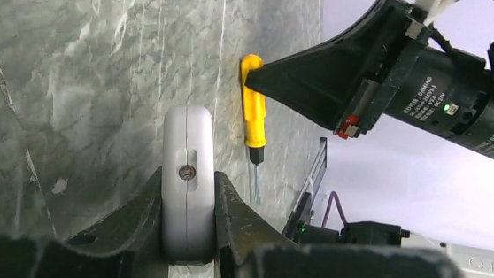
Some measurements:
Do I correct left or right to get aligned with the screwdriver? right
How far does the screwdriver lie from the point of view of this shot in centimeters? 30.0cm
